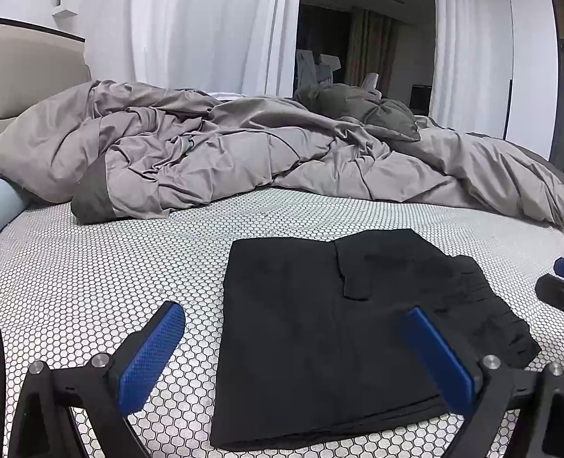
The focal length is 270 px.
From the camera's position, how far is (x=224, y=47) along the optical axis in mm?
1793

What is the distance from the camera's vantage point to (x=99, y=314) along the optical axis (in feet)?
0.872

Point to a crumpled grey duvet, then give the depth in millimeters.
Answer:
[216,158], 640 millimeters

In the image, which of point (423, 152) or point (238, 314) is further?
point (423, 152)

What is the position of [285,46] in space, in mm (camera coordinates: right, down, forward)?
(5, -1510, 1836)

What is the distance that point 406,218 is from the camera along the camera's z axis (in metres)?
0.565

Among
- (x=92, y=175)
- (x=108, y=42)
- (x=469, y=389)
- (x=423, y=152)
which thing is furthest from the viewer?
(x=108, y=42)

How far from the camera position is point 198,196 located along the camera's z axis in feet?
1.882

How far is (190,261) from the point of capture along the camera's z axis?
39.7cm

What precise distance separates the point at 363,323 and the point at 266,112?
2.199ft

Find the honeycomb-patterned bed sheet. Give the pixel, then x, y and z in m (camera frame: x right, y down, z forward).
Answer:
(86, 284), at (-0.294, 0.082, 0.315)

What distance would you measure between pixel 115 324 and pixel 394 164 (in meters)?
0.708

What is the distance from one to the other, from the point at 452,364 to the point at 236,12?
96.35 inches

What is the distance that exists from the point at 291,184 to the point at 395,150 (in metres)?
0.359

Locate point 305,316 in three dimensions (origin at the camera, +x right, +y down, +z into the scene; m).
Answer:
(0.023, 0.086, 0.254)

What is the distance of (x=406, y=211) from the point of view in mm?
609

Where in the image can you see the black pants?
[325,336]

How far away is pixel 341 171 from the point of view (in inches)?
26.32

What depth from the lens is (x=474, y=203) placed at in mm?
667

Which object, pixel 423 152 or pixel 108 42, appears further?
pixel 108 42
